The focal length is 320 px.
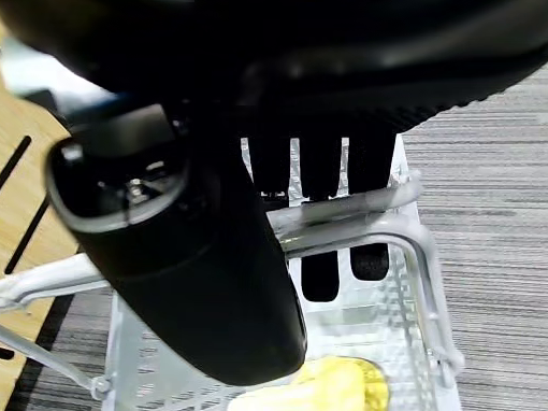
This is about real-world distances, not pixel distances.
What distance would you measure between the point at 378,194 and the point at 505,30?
0.061 meters

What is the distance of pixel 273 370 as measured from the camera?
90 millimetres

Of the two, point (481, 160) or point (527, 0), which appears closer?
point (527, 0)

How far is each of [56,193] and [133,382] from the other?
0.274 meters

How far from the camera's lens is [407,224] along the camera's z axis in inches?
4.11

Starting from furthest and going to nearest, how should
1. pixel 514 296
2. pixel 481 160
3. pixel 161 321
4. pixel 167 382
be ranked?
pixel 481 160 > pixel 514 296 > pixel 167 382 > pixel 161 321

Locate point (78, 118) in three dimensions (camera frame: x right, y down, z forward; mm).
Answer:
(-33, -14, 59)

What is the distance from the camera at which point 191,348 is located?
75mm

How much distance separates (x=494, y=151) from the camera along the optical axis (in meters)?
0.765

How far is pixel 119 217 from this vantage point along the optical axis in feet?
0.184

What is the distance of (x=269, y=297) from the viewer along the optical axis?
0.075m

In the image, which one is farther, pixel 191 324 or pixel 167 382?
pixel 167 382

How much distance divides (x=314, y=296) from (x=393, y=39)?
10.9 centimetres

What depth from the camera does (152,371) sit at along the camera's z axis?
29.2 centimetres

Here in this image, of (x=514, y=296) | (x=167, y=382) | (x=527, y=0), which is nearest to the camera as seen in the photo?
(x=527, y=0)

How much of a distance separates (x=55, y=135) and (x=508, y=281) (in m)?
0.934

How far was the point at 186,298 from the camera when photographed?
0.064 m

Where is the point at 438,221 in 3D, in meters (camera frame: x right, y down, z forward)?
(0.359, 0.034, 0.684)

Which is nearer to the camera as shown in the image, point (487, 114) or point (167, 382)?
point (167, 382)

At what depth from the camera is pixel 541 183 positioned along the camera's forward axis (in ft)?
2.254

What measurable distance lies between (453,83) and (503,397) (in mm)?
623

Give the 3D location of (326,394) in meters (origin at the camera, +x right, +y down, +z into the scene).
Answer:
(0.056, 0.202, 0.329)

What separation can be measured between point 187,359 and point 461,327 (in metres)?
0.613
